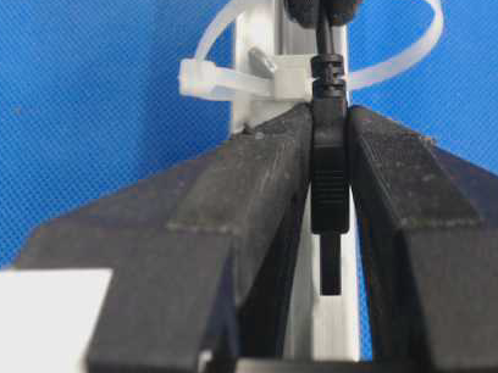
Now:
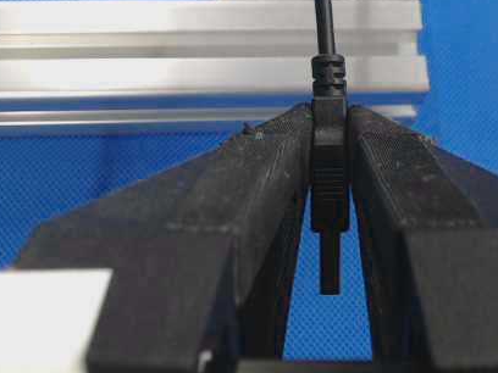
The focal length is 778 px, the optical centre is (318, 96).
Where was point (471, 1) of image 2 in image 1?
out of view
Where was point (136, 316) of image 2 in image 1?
on the gripper
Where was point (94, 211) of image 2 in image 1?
on the gripper
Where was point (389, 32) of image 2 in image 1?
out of view
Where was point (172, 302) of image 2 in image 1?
on the gripper
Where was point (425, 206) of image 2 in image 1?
on the gripper
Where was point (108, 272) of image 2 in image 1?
on the gripper
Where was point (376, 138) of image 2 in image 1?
on the gripper
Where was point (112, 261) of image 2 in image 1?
on the gripper
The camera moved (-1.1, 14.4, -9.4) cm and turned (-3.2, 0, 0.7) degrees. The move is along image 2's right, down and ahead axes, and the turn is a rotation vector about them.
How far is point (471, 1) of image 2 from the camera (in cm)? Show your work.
In image 1: out of view, so can't triangulate
Estimated depth: about 25.6 cm
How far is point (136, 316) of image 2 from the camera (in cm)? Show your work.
In image 1: it moves with the camera, so can't triangulate
Estimated depth: about 6.3 cm
